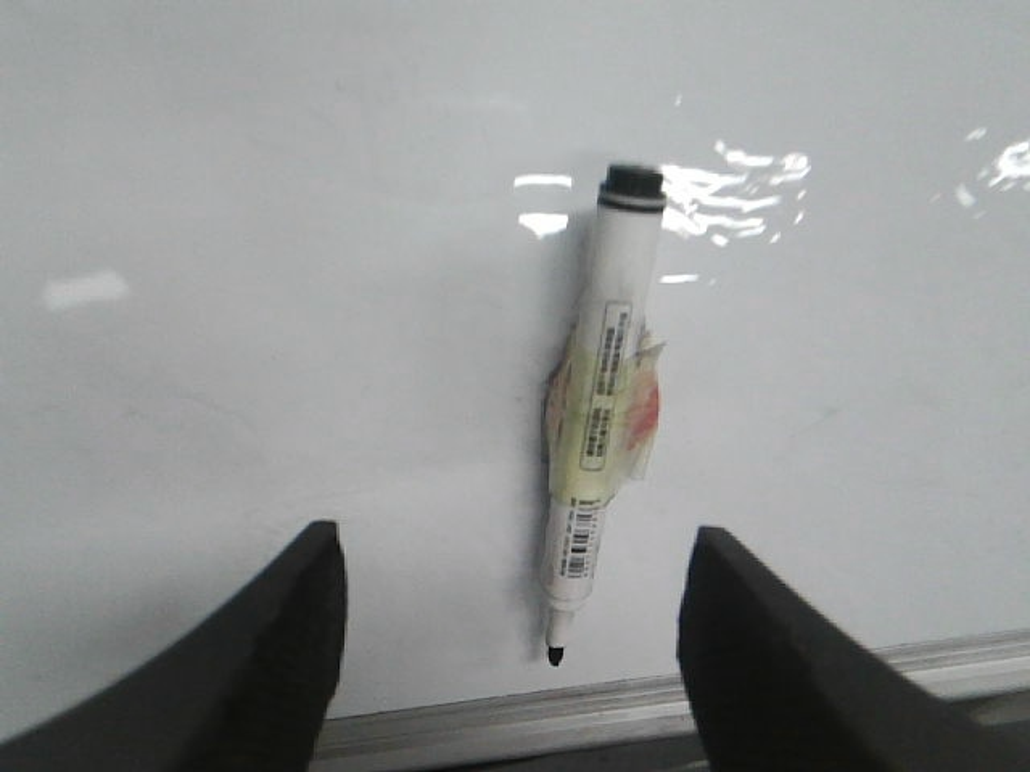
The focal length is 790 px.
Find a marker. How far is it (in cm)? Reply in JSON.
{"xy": [602, 393], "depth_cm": 19.1}
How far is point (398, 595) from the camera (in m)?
0.232
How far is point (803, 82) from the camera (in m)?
0.197
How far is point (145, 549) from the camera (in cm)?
22.3
